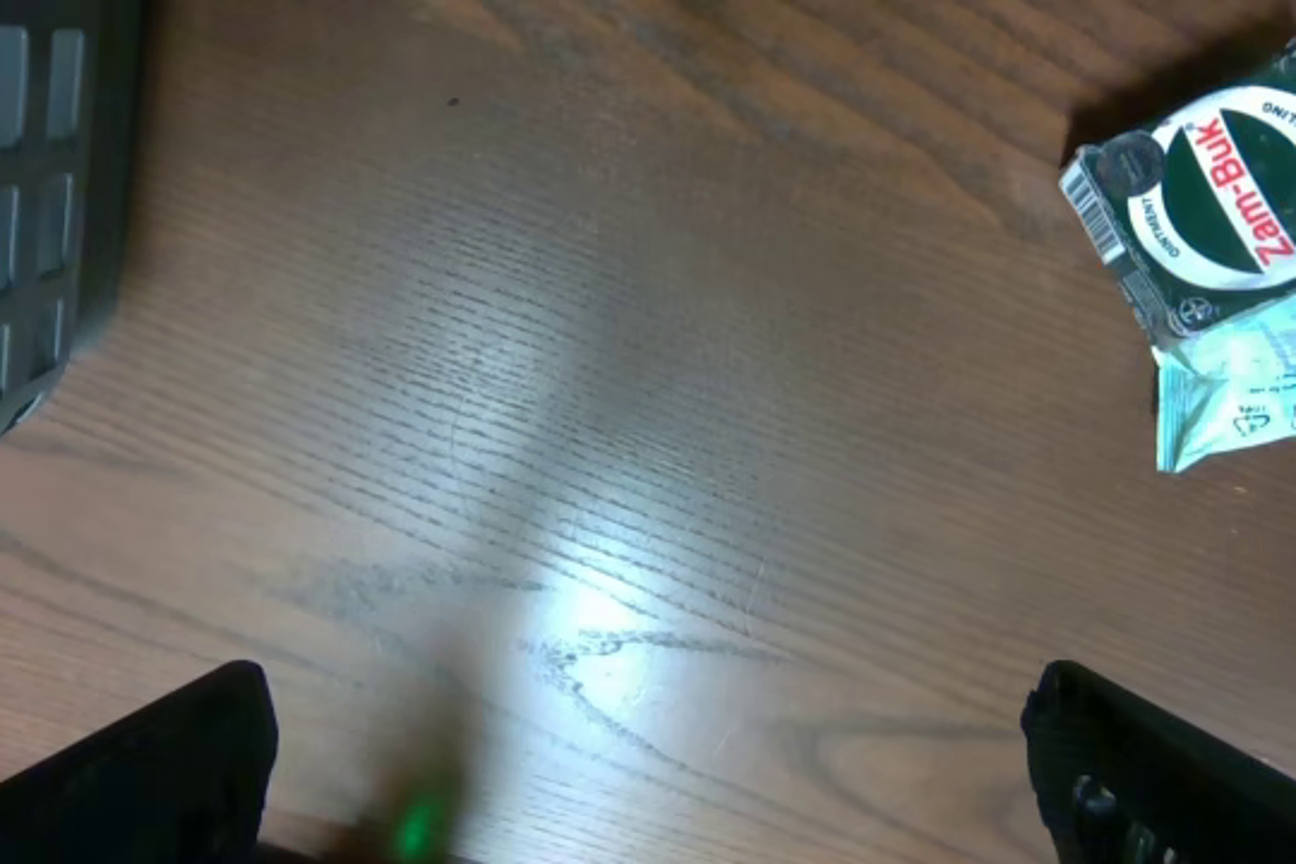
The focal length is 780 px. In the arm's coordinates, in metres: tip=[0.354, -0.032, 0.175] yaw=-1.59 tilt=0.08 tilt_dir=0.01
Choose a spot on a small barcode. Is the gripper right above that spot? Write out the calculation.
Small barcode: pixel (1076, 183)
Spot straight below the gripper: (641, 334)
Error right in the picture ≈ 0.130 m
Error up in the picture ≈ 0.053 m
Picture right, in the arm's axes = (cos(yaw), sin(yaw)) = (cos(-1.59), sin(-1.59)) = (-0.019, -1.000)
Picture up, in the arm's axes = (-sin(yaw), cos(yaw)) = (1.000, -0.019)
Move = error right × picture right + error up × picture up = 0.130 × (-0.019, -1.000) + 0.053 × (1.000, -0.019) = (0.051, -0.131) m
New position = tip + move = (0.354, -0.032) + (0.051, -0.131) = (0.405, -0.163) m
Distance to move = √(0.051² + (-0.131)²) = 0.141 m
Lined up (within 0.02 m)? 0.141 ≥ 0.02, so no
